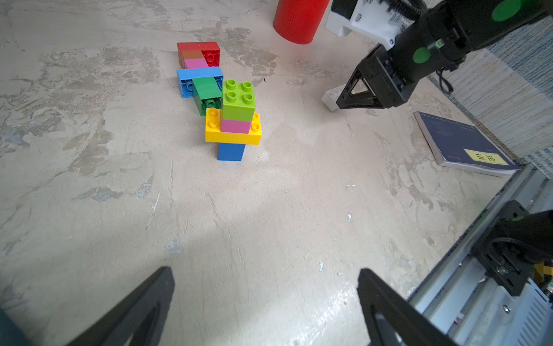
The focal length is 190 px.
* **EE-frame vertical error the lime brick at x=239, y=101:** 0.057 m up
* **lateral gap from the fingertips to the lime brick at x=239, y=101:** 0.028 m left
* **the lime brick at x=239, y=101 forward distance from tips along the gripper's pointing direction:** 0.130 m
